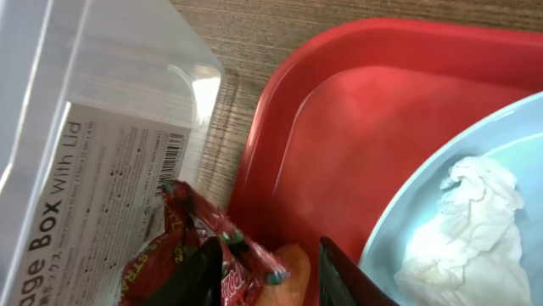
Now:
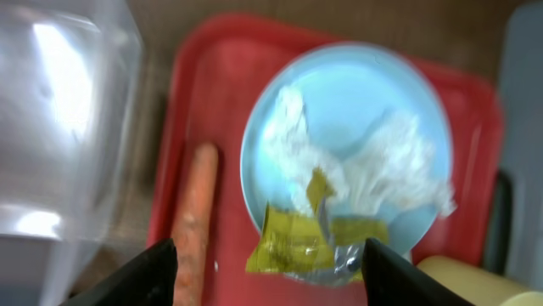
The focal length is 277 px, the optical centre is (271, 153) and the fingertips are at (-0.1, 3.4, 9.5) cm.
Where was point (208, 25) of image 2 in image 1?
[322, 40]
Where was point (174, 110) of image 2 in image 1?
[244, 180]
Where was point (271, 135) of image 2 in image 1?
[425, 259]
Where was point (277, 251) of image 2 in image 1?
out of view
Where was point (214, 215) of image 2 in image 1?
out of view
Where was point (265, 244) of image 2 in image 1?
out of view
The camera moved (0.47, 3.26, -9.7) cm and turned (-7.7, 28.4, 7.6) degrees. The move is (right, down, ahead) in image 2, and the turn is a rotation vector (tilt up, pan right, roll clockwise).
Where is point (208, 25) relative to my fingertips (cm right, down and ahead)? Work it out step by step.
Same point in image 1: (322, 40)
Lens distortion: small
Without the rotation = (322, 40) rotated by (7.7, -28.4, -7.6) degrees = (159, -11)
Disparity in x = 159 - 208 = -49 px
Pixels from centre = 159 - 271 = -112 px
Depth = (focal length * move right - pixels from centre * move ahead) / disparity = (277 * 0.47 - (-112) * (-9.7)) / (-49) = (130.19 - 1086.4) / (-49) = -956.21 / (-49) = 19.5 cm
Right of the camera = (x - centre x) * depth / focal length = (208 - 271) * 19.5 / 277 = -4.4 cm
Down from the camera = (y - centre y) * depth / focal length = (25 - 153) * 19.5 / 277 = -9.0 cm
From the fingertips = (right, down, depth) - fingertips = (-4.4, -9.0, 19.5) - (-0.1, 3.4, 9.5) = (-4.3, -12.4, 10.0) cm
Between the fingers? no
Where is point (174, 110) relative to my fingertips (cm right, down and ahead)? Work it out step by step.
Same point in image 1: (244, 180)
Lens distortion: small
Without the rotation = (244, 180) rotated by (7.7, -28.4, -7.6) degrees = (88, 158)
Disparity in x = 88 - 174 = -86 px
Pixels from centre = 88 - 271 = -183 px
Depth = (focal length * move right - pixels from centre * move ahead) / disparity = (277 * 0.47 - (-183) * (-9.7)) / (-86) = (130.19 - 1775.1) / (-86) = -1644.91 / (-86) = 19.1 cm
Right of the camera = (x - centre x) * depth / focal length = (174 - 271) * 19.1 / 277 = -6.7 cm
Down from the camera = (y - centre y) * depth / focal length = (110 - 153) * 19.1 / 277 = -3.0 cm
From the fingertips = (right, down, depth) - fingertips = (-6.7, -3.0, 19.1) - (-0.1, 3.4, 9.5) = (-6.6, -6.4, 9.6) cm
Between the fingers? no
